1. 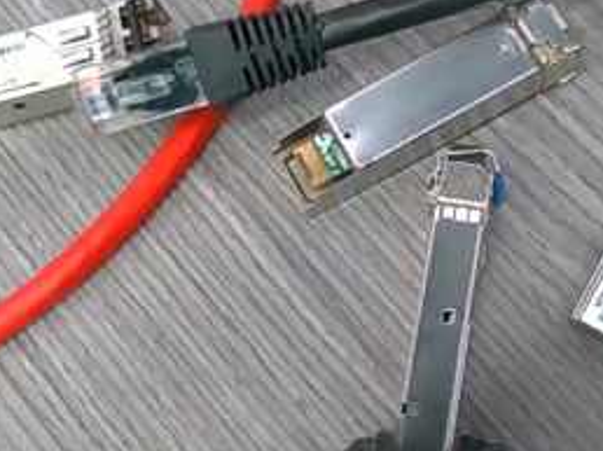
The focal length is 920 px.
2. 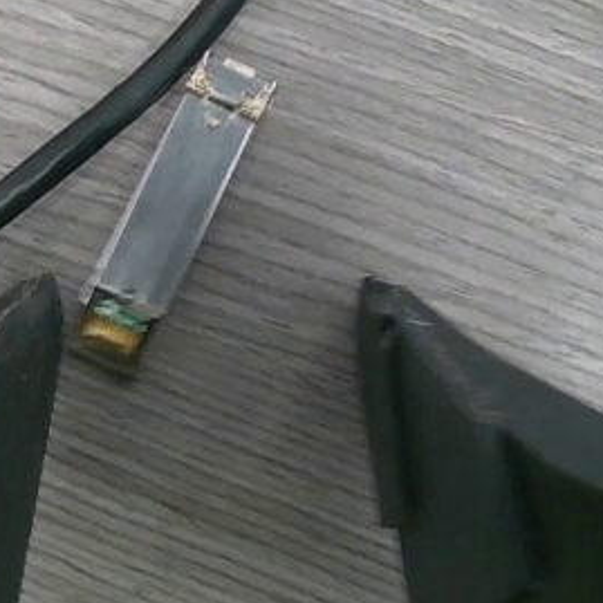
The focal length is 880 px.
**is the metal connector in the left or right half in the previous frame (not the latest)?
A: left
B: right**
B

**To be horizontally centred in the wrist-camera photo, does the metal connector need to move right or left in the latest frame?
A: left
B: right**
B

